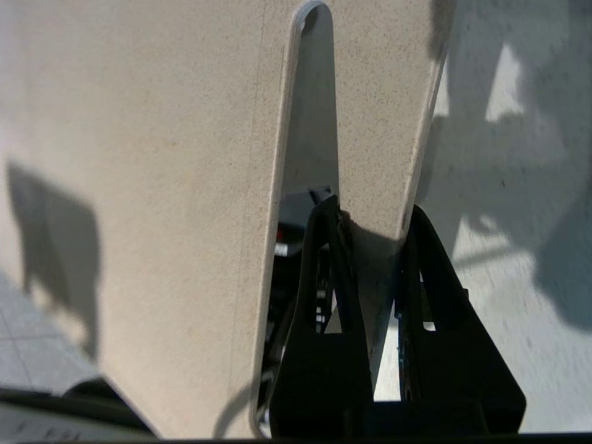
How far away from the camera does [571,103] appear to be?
215mm

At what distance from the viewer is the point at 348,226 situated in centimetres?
11.4

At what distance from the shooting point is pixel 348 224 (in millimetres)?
114

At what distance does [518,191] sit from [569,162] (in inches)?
1.28

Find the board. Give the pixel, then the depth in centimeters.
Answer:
(153,184), 17.5 centimeters

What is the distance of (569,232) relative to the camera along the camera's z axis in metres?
0.24

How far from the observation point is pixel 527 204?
0.24m

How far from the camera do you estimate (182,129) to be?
0.520 ft

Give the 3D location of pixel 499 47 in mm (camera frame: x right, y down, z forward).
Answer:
(118, -101, 220)

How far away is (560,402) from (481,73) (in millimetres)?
245

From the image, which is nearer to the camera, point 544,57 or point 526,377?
point 544,57

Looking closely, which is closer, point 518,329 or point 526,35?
point 526,35

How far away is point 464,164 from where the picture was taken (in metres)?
0.24

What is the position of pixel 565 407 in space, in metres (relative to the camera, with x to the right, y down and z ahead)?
(0.202, 0.139, 0.277)

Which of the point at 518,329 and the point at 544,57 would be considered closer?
the point at 544,57

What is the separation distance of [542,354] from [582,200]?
116mm

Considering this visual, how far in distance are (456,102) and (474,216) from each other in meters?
0.07

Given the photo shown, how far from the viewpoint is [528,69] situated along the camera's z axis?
0.715 feet
